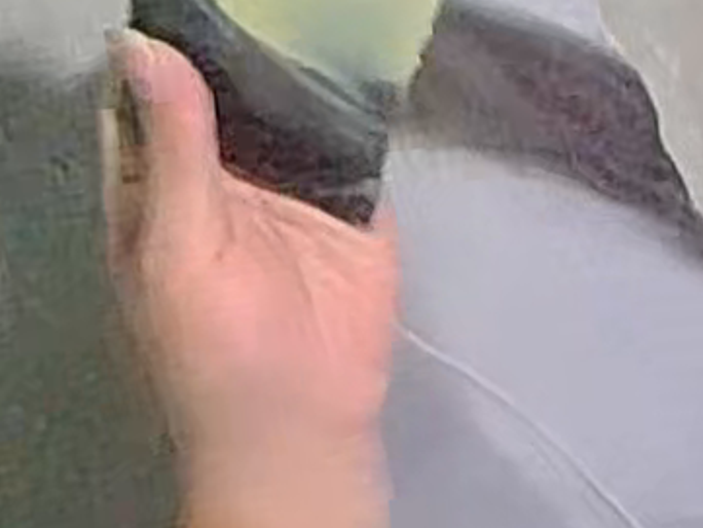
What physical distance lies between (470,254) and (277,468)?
0.360 feet

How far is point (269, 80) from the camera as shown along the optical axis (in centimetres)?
37.6

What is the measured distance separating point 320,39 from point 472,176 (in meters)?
0.146

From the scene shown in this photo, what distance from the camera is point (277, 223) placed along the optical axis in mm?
398

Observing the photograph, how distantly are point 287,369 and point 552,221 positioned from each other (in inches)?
5.23

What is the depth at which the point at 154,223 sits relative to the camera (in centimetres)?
38.1

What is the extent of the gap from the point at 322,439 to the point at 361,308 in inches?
1.55

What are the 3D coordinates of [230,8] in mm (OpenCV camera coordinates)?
(-30, -63, 357)

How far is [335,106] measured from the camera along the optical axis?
37.5 cm

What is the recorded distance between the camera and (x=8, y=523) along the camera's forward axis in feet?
2.802

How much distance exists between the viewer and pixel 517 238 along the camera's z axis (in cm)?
49.2

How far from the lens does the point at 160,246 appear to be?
0.384 m

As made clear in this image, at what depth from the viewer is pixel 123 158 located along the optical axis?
1.307 feet

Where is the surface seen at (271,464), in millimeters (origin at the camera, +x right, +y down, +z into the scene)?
(-22, 56, 415)

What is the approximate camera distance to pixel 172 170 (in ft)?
1.239

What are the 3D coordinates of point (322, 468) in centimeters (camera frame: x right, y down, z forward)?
(-0.8, 5.8, 42.0)

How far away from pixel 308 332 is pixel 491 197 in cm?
11.4
